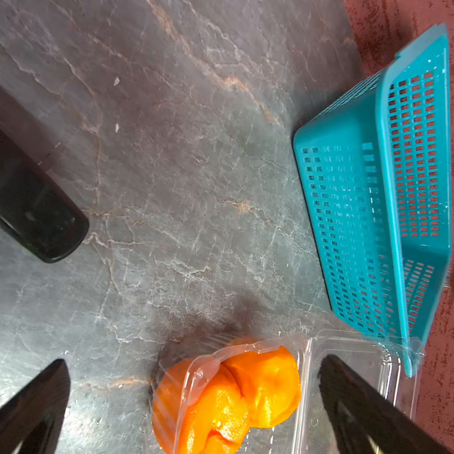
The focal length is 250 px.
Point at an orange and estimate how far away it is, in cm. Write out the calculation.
Location: (265, 374)
Edge pixels: (255, 352), (284, 420)
Span in the image = √((284 - 255)² + (420 - 352)²) = 74 px
True span ≈ 6.0 cm
Depth = focal length · true span / span in the image = 250 · 6.0 / 74 = 20.3 cm
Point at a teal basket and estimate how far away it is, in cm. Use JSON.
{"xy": [373, 147], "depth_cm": 22.8}
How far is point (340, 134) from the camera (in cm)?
24.7
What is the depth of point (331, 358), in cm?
9.0
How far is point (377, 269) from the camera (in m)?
0.286
